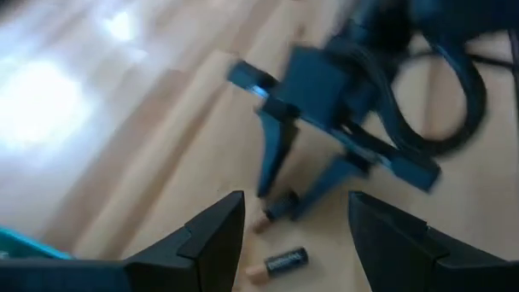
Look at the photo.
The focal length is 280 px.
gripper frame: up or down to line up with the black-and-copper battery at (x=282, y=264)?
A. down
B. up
A. down
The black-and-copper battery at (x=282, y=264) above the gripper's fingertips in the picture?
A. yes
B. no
B. no
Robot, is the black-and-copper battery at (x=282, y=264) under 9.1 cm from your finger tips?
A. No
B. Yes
A. No
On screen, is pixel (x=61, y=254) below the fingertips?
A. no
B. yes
B. yes
